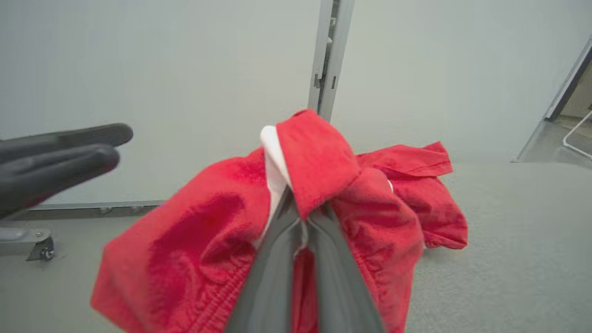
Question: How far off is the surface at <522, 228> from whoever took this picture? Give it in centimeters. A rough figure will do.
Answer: 33 cm

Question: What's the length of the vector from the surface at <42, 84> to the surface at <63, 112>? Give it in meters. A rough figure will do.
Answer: 0.07 m

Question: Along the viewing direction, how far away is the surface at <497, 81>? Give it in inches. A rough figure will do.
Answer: 29 in

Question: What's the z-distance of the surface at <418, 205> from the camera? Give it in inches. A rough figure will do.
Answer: 10 in

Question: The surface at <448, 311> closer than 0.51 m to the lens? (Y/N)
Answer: Y

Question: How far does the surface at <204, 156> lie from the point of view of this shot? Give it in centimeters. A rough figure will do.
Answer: 68 cm

